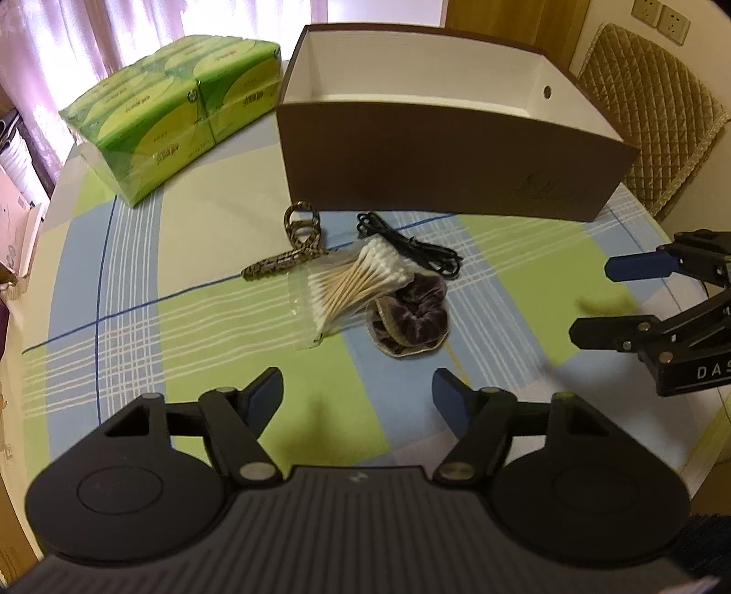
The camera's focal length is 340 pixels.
If you're looking at the leopard-print hair clip in the image and want to look at the dark velvet scrunchie next, which way do you shift your gaze, right or left?
=> right
Does a tool sliding straight from the dark velvet scrunchie to the leopard-print hair clip move toward the image's left edge?
=> yes
